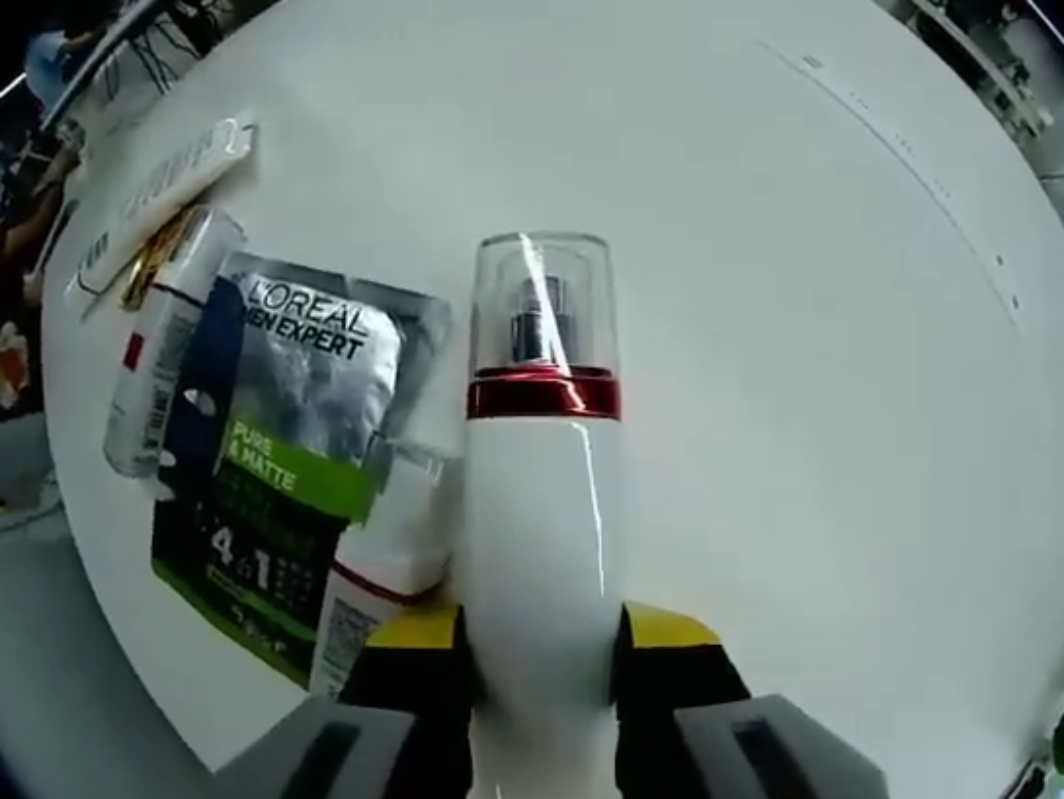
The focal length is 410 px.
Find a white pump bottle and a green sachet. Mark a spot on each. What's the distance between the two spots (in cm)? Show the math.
White pump bottle: pixel (537, 524), depth ≈ 9.3 cm
Green sachet: pixel (289, 456), depth ≈ 12.3 cm
Difference in the image plane ≈ 8.8 cm
Depth difference = 12.3 - 9.3 = 3.0 cm
Distance = sqrt(difference in the image plane^2 + depth difference^2) = sqrt(8.8^2 + 3.0^2) = 9.3 cm
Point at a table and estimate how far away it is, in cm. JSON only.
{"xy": [807, 348], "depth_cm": 13.1}
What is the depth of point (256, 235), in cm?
13.8
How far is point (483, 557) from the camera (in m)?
0.096
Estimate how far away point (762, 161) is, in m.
0.140
